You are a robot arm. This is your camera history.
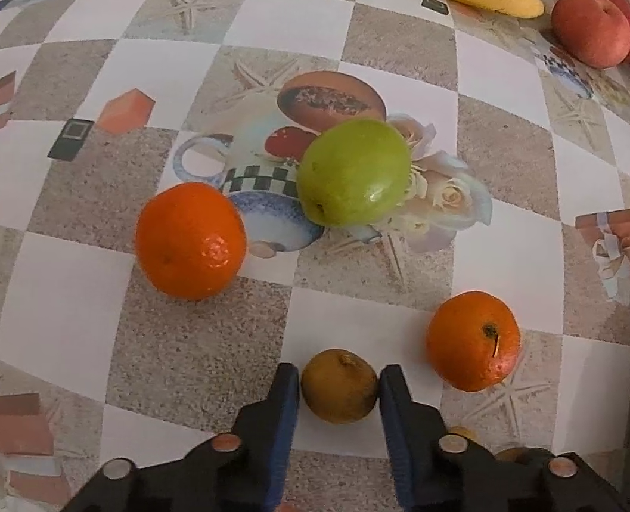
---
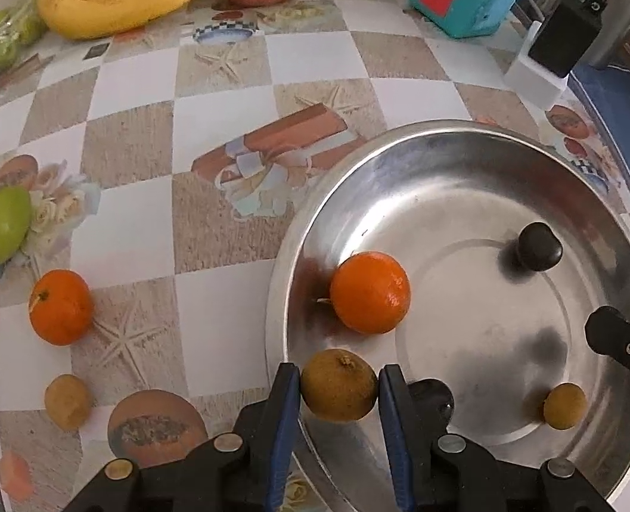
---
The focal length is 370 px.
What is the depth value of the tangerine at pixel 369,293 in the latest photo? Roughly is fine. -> approx. 6 inches
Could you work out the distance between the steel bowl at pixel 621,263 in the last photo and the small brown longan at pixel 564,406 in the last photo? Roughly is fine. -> approx. 4 inches
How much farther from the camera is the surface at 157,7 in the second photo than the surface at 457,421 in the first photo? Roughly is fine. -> 4 inches
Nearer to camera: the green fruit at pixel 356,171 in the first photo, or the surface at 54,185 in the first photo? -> the green fruit at pixel 356,171 in the first photo
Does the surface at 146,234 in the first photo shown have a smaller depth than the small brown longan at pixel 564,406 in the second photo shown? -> yes
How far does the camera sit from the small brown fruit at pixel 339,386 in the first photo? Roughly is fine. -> approx. 4 inches
